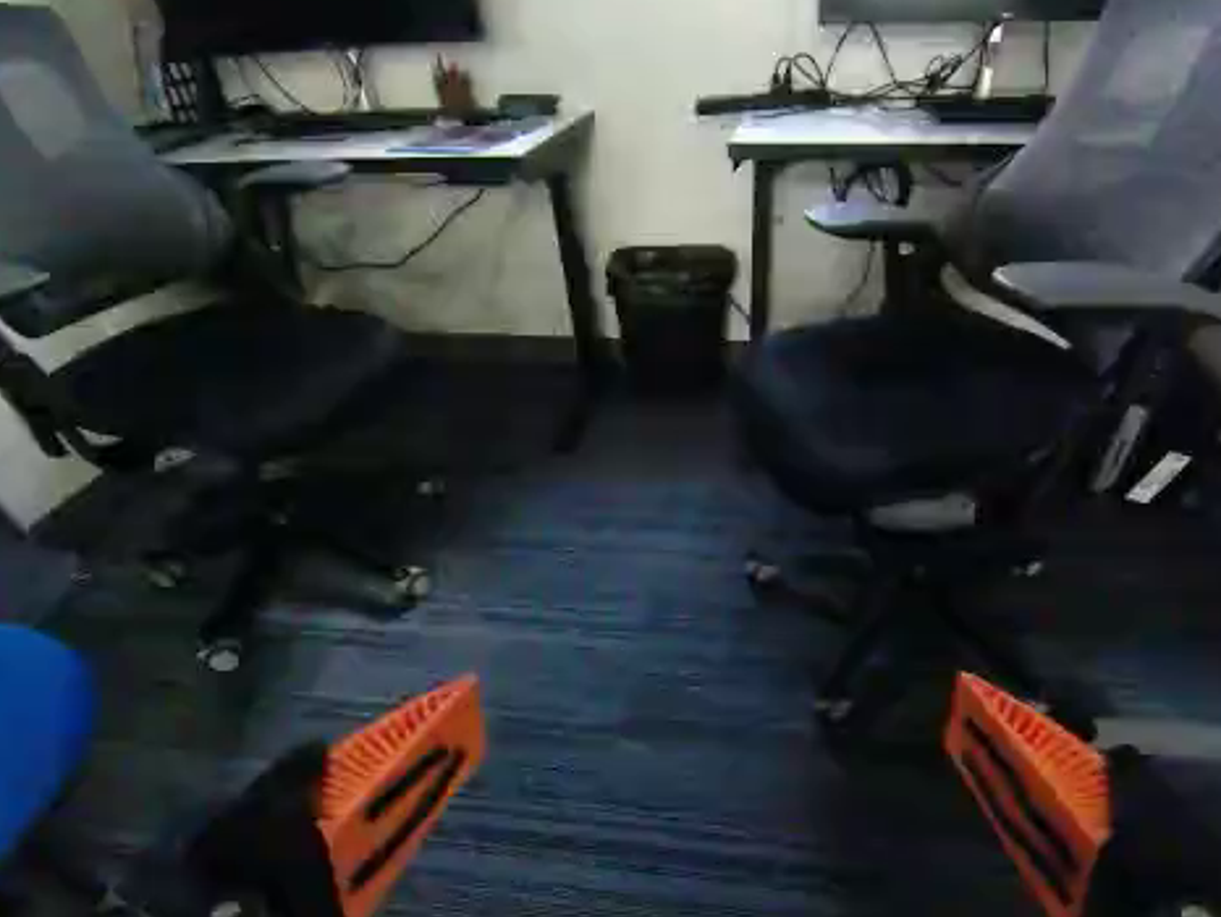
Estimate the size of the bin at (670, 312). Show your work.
Physical size ≈ 41.9 cm
Endpoints: (670, 247), (670, 394)
Size in pixels = 394 − 247 = 147 px
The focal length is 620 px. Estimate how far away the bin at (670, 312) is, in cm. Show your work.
Depth = focal length × physical size ÷ size in pixels = 620 × 41.9 ÷ 147 = 176.7 cm
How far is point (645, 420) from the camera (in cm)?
188.4
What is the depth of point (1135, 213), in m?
0.742
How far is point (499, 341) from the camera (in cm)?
217.0
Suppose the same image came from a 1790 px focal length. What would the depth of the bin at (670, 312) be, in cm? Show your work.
Depth = focal length × physical size ÷ size in pixels = 1790 × 41.9 ÷ 147 = 510.2 cm
